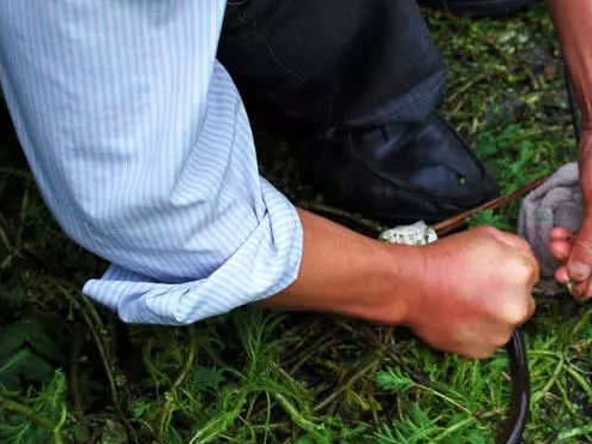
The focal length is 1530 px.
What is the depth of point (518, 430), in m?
1.139
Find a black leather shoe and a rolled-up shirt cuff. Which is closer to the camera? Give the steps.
Black leather shoe: pixel (398, 172), depth ≈ 122.8 cm
Rolled-up shirt cuff: pixel (217, 287), depth ≈ 94.1 cm
Depths: 94.1 < 122.8
Closer to the camera: rolled-up shirt cuff
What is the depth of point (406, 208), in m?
1.232
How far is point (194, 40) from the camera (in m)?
0.894
